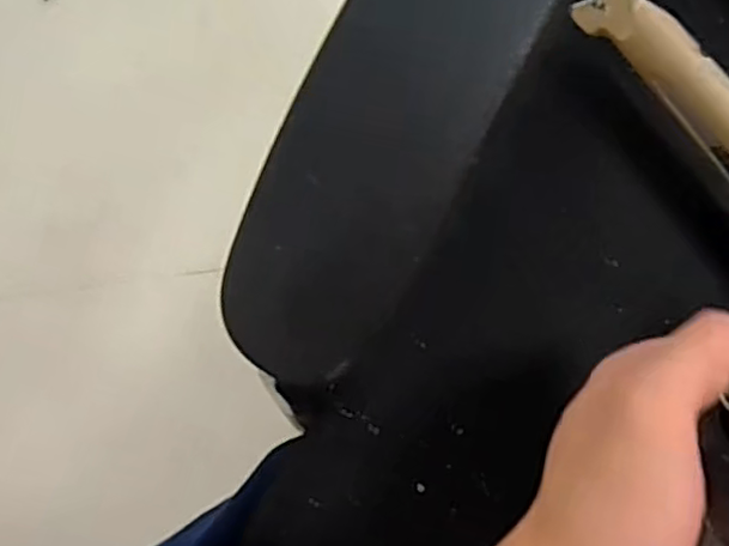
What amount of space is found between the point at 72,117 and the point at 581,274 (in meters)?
0.756

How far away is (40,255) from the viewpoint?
3.136 ft

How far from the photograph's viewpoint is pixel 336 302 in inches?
7.02

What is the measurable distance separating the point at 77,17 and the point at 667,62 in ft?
2.488

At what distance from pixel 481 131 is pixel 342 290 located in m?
0.048

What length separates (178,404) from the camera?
1.059 meters

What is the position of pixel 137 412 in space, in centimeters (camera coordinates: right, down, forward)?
(-30.3, 18.2, 103.6)

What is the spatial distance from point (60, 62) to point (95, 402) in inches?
17.30

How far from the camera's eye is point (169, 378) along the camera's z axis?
104.6 centimetres

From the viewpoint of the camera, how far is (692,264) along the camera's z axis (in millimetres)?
349

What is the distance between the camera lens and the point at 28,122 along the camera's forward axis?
903 millimetres

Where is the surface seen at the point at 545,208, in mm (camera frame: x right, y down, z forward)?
(85, -31, 349)

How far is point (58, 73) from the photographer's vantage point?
2.946 ft

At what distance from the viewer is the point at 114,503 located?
1018 mm

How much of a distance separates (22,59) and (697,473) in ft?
2.896

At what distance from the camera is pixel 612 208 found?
35.3cm

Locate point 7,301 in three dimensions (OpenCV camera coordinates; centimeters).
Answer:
(-44.1, 3.0, 94.9)

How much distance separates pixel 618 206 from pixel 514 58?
8.49 inches
